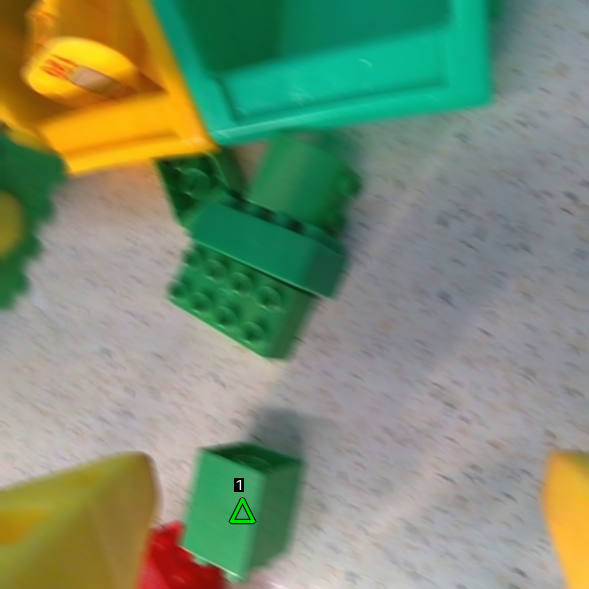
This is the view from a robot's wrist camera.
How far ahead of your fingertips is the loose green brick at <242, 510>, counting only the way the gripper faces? 5.6 cm
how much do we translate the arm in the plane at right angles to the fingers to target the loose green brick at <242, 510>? 3.8 cm left / 7.6 cm down
